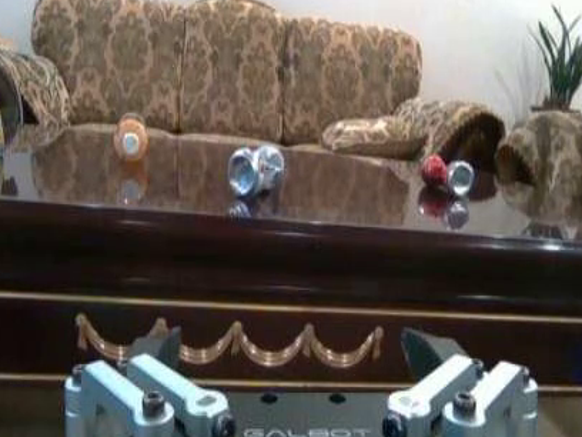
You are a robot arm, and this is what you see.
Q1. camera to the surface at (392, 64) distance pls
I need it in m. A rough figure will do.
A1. 2.47

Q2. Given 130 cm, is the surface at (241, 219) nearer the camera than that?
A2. Yes

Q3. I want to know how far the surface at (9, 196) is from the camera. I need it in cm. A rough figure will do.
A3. 59

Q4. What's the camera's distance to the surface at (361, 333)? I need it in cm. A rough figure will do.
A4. 71

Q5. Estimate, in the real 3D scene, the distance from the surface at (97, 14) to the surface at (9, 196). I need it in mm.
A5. 1882

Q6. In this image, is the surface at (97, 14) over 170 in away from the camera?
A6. No

